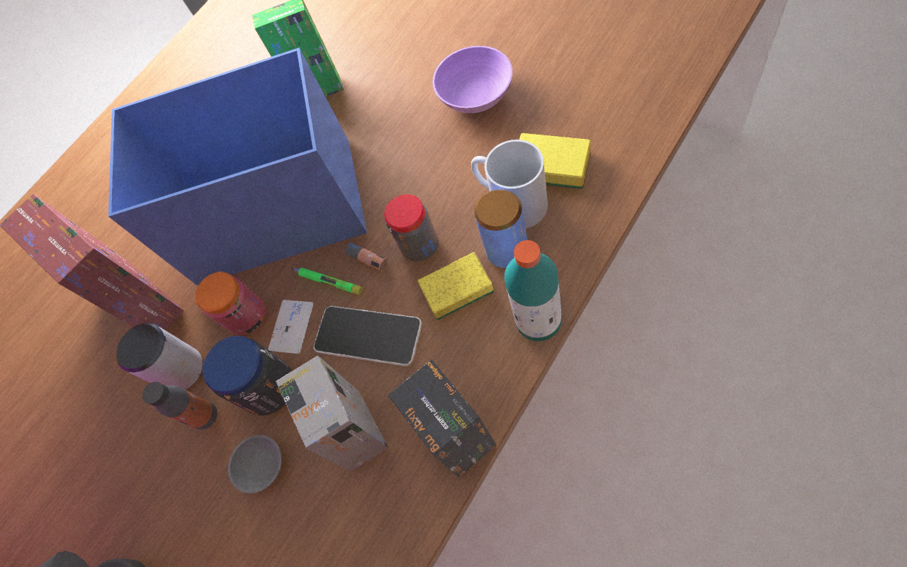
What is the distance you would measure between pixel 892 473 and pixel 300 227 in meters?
1.255

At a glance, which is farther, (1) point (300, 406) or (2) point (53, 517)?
(2) point (53, 517)

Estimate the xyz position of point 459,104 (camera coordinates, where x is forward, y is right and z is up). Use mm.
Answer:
(1105, 11, 315)

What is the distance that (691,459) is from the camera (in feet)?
4.435

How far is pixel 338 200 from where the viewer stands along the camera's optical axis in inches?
36.98

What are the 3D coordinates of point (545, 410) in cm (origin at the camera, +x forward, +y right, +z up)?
(145.5, 21.2, -29.4)

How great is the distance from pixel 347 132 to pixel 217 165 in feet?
0.766

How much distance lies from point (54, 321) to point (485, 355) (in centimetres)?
74.7

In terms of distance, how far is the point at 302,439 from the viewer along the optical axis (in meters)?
0.727

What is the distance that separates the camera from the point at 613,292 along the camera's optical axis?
5.080ft

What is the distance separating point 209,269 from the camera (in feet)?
3.337

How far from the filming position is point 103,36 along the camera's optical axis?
2.363 metres

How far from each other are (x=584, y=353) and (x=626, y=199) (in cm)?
60.7

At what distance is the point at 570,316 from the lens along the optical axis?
0.903 metres

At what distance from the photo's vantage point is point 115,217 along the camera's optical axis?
859 mm

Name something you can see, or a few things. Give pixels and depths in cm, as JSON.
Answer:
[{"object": "sponge", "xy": [562, 159], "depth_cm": 98.1}, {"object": "box", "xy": [88, 266], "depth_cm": 84.7}]

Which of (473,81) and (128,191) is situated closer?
(128,191)

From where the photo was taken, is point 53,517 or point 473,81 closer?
point 53,517
